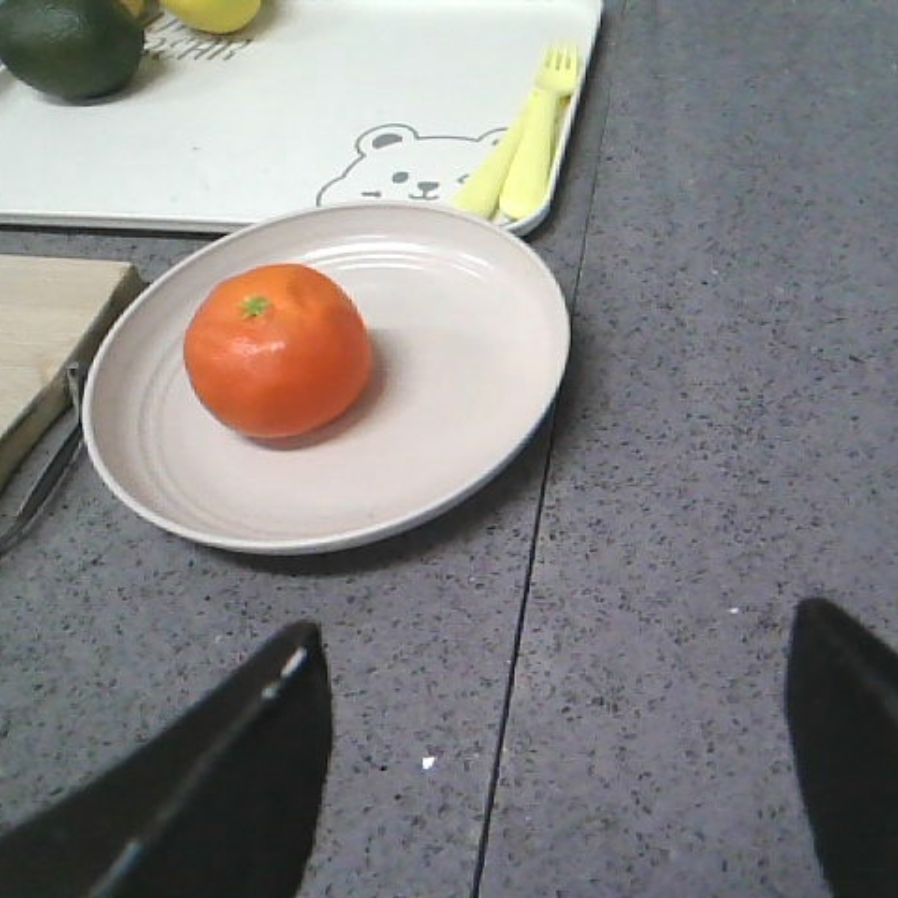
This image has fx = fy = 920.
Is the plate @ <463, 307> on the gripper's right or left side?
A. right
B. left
B.
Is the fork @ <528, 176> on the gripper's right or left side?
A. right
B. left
B.
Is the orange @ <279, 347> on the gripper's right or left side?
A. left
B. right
A.
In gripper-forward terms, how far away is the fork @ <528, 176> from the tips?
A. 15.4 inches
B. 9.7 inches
A.
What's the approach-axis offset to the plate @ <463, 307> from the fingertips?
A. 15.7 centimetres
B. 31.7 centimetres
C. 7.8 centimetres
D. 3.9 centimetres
B.
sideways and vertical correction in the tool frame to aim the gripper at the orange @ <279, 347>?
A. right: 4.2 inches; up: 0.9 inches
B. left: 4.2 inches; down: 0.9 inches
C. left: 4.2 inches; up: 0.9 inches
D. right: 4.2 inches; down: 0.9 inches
B.
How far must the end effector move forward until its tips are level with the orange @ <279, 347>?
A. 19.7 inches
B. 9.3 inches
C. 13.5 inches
B.
